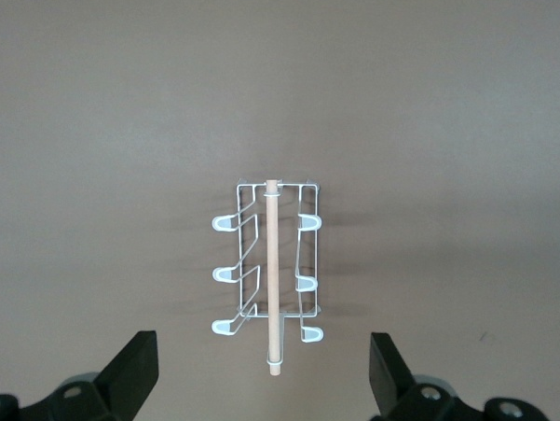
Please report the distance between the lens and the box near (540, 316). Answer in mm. I can't spot any box.
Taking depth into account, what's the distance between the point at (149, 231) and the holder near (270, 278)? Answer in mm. The point at (149, 231) and the holder near (270, 278) sit about 283 millimeters from each other.
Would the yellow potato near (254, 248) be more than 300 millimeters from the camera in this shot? I can't answer that: there isn't a yellow potato in the photo.
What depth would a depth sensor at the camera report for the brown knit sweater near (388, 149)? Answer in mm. I can't tell, because I don't see any brown knit sweater.
